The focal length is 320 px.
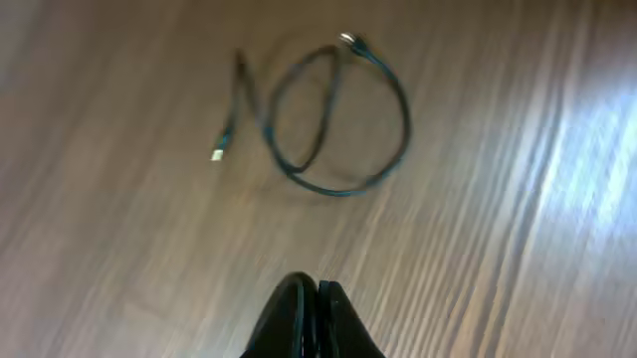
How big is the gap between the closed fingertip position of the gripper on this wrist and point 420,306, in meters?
0.26

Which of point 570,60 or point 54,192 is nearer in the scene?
point 570,60

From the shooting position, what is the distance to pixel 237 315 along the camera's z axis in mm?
338

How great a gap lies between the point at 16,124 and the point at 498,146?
0.59 m

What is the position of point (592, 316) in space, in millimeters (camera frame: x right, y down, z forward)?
(255, 128, 295)

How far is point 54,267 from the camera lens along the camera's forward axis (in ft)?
1.24

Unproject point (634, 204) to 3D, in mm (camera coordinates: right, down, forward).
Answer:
(307, 25, 308)

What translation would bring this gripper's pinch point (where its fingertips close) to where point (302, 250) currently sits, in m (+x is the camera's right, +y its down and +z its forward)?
(-0.014, 0.042, 0.247)

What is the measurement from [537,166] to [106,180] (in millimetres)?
484

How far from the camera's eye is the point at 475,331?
305mm

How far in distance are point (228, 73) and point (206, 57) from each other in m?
0.04

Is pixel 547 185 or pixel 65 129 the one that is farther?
pixel 65 129

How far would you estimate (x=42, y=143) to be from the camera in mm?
412

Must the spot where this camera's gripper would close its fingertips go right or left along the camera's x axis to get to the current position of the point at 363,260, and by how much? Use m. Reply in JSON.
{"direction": "right", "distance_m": 0.050}

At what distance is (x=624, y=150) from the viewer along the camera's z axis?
31.8cm

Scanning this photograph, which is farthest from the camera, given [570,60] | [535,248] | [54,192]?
[54,192]

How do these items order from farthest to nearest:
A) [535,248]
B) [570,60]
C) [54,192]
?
[54,192], [570,60], [535,248]

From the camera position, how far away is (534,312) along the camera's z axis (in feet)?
0.99

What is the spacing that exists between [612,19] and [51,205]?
2.219ft

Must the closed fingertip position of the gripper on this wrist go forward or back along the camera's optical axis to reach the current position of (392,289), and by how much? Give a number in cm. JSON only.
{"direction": "forward", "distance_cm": 22.7}

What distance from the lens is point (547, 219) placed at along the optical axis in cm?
31.5

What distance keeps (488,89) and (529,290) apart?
208mm

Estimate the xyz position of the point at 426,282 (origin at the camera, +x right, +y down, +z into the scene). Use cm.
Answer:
(11.0, 10.4, 31.9)

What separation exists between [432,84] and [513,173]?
12.7 cm

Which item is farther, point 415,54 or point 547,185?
point 415,54

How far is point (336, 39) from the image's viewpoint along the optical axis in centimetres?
38.3

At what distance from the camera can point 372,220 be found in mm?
338
